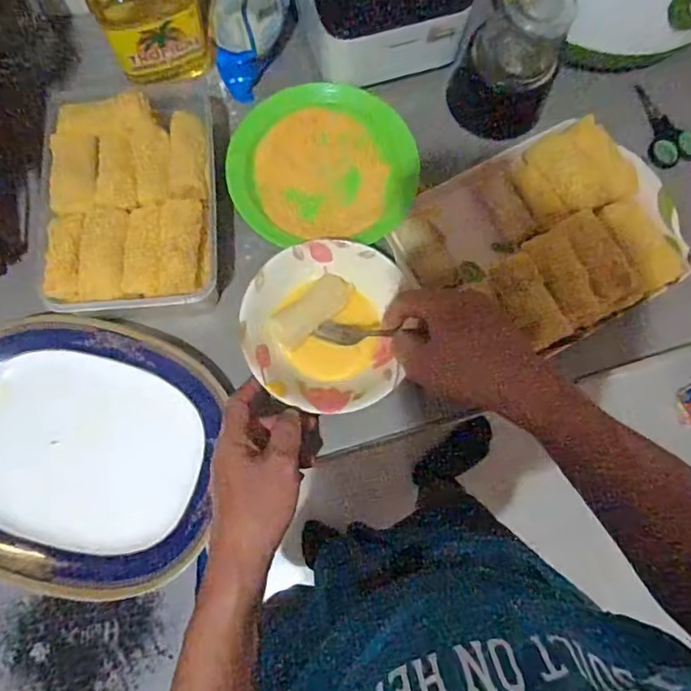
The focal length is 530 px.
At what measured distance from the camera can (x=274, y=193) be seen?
0.571m

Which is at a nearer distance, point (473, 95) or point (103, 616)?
point (473, 95)

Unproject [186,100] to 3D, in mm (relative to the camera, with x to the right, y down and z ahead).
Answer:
(-160, -248, 525)

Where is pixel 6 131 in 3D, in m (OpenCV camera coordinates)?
(-0.356, -0.224, 0.542)

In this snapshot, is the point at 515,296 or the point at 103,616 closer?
the point at 515,296

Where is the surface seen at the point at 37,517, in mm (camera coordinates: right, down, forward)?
(-294, 163, 506)

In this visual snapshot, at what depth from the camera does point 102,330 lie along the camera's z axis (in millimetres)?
518

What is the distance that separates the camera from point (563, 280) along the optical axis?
1.628 ft

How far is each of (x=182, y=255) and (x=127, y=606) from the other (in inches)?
41.95

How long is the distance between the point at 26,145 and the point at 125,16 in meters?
0.182

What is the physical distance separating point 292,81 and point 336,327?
309 mm

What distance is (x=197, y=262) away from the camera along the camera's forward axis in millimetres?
496

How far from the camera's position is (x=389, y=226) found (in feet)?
1.875

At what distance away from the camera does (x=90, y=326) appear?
51.5 cm

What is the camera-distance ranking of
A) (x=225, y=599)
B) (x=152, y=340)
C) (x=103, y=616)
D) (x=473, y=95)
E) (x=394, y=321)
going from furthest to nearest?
(x=103, y=616) → (x=473, y=95) → (x=152, y=340) → (x=394, y=321) → (x=225, y=599)

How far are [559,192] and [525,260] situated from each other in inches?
4.04

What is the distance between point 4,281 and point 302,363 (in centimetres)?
32.9

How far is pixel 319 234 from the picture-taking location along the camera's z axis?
0.570m

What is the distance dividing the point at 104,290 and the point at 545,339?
0.417 meters

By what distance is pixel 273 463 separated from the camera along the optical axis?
1.375 ft

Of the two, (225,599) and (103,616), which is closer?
(225,599)

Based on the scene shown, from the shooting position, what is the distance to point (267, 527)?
39.9 centimetres

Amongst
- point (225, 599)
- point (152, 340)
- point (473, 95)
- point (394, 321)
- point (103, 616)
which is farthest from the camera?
point (103, 616)
